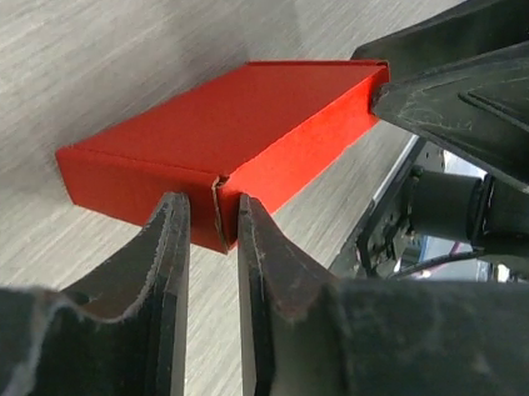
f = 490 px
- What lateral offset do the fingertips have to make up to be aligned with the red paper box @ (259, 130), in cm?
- Roughly 1.6 cm right for the red paper box @ (259, 130).
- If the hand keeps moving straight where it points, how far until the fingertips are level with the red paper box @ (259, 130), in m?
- The red paper box @ (259, 130): 0.031 m.
